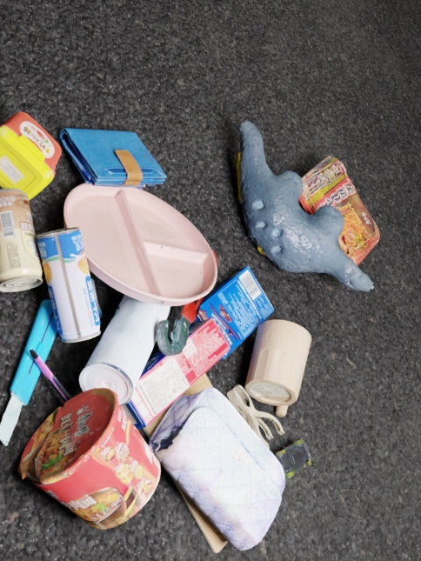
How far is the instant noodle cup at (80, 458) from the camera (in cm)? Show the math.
Opposite edges: (45, 418), (154, 493)
Actual size parallel to the image plane ≈ 15.1 cm
Apparent size = √((154 - 45)² + (493 - 418)²) = 132 px
Focal length ≈ 800 px
Depth = focal length × actual size / apparent size = 800 × 15.1 / 132 = 91.5 cm
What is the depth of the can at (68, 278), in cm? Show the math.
Opposite edges: (58, 230), (83, 341)
Actual size parallel to the image plane ≈ 13.9 cm
Apparent size = √((83 - 58)² + (341 - 230)²) = 114 px
Depth = focal length × actual size / apparent size = 800 × 13.9 / 114 = 97.5 cm
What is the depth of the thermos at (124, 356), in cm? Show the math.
Opposite edges: (165, 305), (118, 403)
Actual size parallel to the image plane ≈ 13.9 cm
Apparent size = √((165 - 118)² + (403 - 305)²) = 109 px
Depth = focal length × actual size / apparent size = 800 × 13.9 / 109 = 102.0 cm
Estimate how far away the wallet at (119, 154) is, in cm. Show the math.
Opposite edges: (59, 134), (166, 177)
Actual size parallel to the image plane ≈ 16.3 cm
Apparent size = √((166 - 59)² + (177 - 134)²) = 115 px
Depth = focal length × actual size / apparent size = 800 × 16.3 / 115 = 113.4 cm
